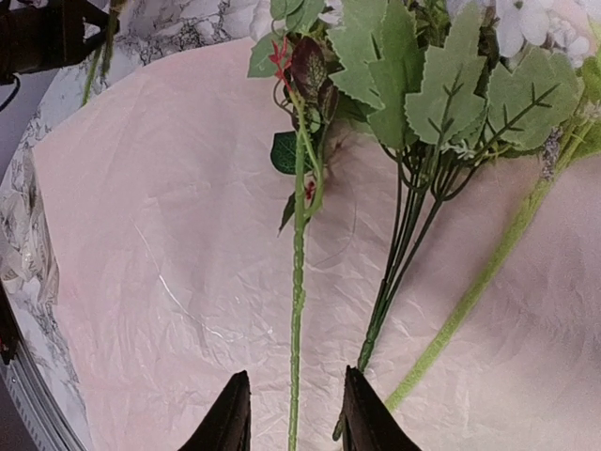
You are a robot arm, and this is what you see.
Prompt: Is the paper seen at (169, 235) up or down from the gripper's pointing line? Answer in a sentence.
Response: For pointing at the paper seen at (169, 235), the required vertical shift in the end effector's frame is down.

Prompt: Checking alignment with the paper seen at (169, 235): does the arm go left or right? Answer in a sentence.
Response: Measured against the claw, the paper seen at (169, 235) lies left.

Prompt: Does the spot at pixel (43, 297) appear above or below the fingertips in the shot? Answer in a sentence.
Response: The spot at pixel (43, 297) appears above the fingertips in the shot.

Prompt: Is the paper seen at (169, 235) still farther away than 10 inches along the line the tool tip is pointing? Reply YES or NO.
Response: NO

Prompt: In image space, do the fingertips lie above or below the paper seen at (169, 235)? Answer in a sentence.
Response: The fingertips appear below the paper seen at (169, 235) in the shot.

